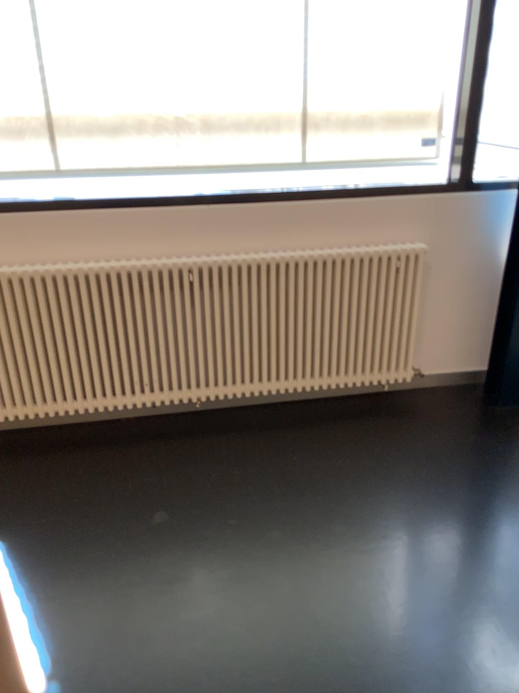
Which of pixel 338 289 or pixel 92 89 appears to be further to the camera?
pixel 338 289

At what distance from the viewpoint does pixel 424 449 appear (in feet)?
8.81

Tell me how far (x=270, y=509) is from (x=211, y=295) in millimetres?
1052

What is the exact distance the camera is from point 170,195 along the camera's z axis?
2602 millimetres

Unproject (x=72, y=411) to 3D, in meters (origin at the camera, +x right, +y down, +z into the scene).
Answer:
(-0.92, 0.36, 2.81)

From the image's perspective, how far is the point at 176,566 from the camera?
2035 millimetres

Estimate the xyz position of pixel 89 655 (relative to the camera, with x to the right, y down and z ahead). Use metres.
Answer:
(-0.51, 0.96, 1.71)

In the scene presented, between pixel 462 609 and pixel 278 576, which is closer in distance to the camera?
pixel 462 609

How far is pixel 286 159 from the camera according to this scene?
110 inches

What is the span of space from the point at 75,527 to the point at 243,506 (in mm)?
666

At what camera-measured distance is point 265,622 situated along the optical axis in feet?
5.86

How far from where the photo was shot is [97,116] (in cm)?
251

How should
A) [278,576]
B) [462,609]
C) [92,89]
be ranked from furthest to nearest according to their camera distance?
1. [92,89]
2. [278,576]
3. [462,609]

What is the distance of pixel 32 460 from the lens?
2.65 meters

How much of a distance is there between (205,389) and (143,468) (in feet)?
1.73

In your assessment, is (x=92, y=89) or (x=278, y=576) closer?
(x=278, y=576)

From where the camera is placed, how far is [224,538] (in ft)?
7.07

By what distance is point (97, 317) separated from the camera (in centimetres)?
265

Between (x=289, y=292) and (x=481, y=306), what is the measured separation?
112 cm

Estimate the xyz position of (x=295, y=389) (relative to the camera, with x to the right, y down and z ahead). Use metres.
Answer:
(0.19, 0.27, 2.98)

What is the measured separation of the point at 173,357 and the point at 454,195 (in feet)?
5.26

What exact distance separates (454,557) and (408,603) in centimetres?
29

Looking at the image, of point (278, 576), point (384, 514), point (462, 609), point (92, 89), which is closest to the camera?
point (462, 609)
